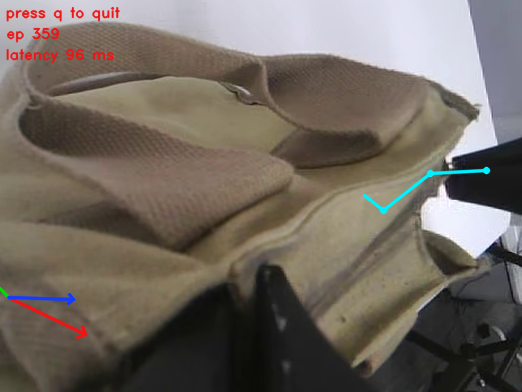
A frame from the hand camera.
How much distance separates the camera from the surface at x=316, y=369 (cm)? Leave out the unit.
8.1
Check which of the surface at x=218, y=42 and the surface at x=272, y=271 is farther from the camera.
surface at x=218, y=42
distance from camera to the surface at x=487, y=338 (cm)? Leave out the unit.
201.3
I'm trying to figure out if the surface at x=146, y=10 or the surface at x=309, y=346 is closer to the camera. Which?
surface at x=309, y=346
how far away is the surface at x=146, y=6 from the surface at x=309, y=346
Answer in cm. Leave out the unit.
30.3
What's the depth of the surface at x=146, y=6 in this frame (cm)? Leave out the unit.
34.1
